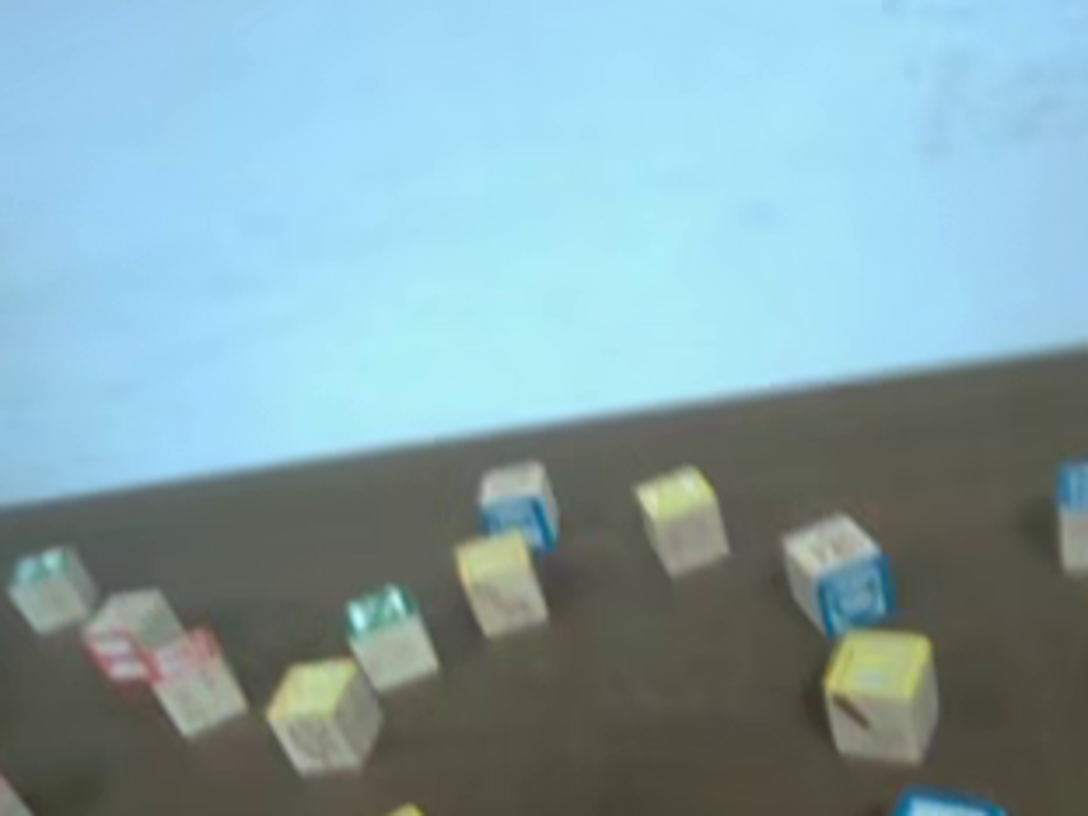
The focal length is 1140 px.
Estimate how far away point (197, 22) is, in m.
0.575
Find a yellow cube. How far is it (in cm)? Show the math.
Position in the image: (879, 688)
Opposite edges: (879, 632), (879, 758)
Apparent span = 758 - 632 = 126 px
Real span: about 4.3 cm
Depth = focal length * real span / apparent span = 1140 * 4.3 / 126 = 38.9 cm
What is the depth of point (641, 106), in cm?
57.0
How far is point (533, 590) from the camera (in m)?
0.510
